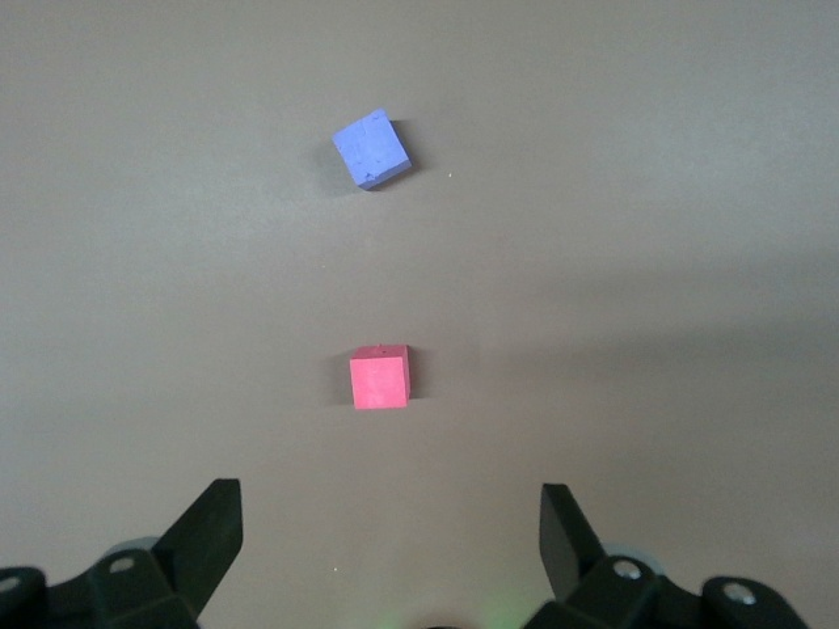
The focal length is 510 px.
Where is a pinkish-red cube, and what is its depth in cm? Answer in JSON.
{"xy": [382, 378], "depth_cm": 57.2}
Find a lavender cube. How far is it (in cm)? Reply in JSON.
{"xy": [370, 147], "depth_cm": 52.7}
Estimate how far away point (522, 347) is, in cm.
62.0
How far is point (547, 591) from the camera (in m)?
0.679
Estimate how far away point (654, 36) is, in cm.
55.2
